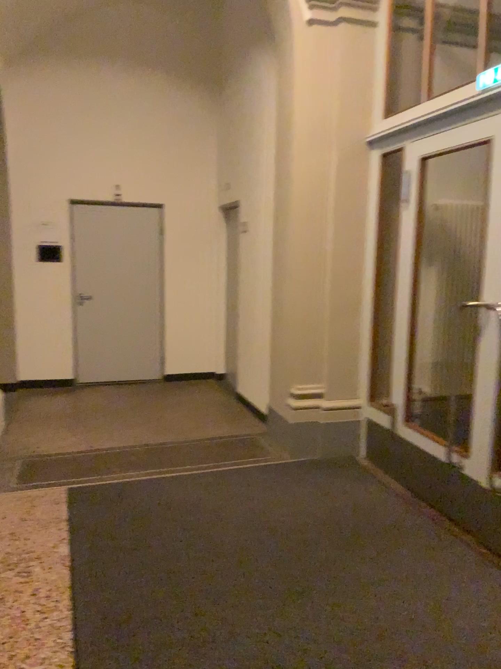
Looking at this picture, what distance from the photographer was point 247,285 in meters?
4.94

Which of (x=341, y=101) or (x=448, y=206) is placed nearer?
(x=341, y=101)

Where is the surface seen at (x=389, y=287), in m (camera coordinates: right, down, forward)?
(1.02, -0.29, 4.09)

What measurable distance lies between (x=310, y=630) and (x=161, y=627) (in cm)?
58

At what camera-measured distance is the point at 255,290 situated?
15.3ft

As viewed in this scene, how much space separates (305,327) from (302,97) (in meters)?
1.59

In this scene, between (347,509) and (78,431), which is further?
(78,431)

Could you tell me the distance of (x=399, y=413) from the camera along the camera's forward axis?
3826 millimetres

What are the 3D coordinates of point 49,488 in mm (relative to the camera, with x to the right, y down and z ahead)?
(-1235, 996, 3432)

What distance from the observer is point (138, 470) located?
3734 millimetres

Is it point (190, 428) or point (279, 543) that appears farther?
point (190, 428)

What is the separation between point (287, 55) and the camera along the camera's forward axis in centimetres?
416

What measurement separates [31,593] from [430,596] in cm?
173

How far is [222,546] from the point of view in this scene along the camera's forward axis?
2.81 m

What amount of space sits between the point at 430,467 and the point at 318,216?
5.92 feet

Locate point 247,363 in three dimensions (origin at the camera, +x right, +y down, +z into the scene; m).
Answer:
(-0.01, 0.32, 4.99)

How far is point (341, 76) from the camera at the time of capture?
152 inches

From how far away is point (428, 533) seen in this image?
9.72ft

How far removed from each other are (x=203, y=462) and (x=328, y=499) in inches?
38.9

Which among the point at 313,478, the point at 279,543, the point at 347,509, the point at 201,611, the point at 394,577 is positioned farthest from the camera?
the point at 313,478

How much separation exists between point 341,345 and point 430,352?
0.73 metres

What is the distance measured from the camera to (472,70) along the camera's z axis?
4.01 m

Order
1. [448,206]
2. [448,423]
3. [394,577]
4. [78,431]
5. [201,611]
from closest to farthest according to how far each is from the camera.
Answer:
[201,611] → [394,577] → [448,423] → [448,206] → [78,431]
